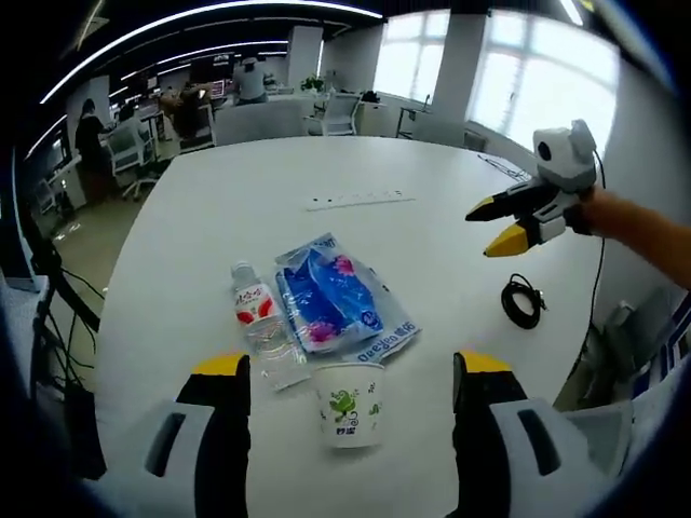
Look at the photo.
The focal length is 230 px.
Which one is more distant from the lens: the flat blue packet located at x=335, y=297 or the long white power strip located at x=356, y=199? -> The long white power strip
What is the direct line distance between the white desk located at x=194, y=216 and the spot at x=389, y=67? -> Approximately 442.5 centimetres
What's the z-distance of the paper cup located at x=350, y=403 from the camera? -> Approximately 16.7 centimetres
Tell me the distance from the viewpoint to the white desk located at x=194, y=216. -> Approximately 41.2 centimetres
